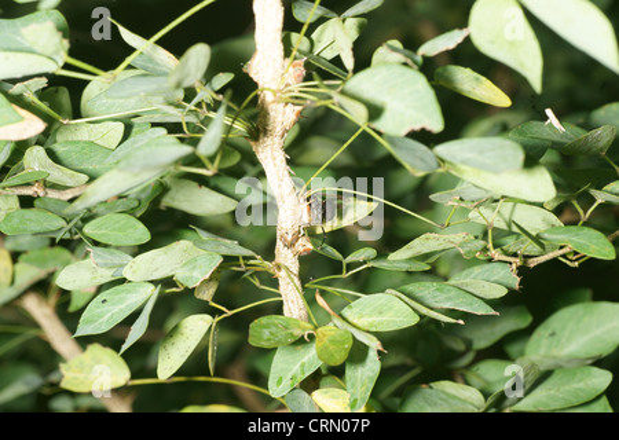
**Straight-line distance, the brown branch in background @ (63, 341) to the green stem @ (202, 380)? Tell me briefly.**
That's roughly 8.2 cm.

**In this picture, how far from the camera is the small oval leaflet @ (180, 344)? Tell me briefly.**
The depth is 29.8 cm.

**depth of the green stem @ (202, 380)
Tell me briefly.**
37.0 cm or so.

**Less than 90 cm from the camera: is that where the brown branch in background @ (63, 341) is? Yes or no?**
Yes

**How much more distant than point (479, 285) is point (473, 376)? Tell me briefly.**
Something like 7.8 cm.

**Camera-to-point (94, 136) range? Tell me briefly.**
30.2 cm or so.

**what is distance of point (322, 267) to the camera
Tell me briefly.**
Approximately 44.1 cm.

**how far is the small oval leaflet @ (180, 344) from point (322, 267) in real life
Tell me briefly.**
Best guess: 15.4 cm.

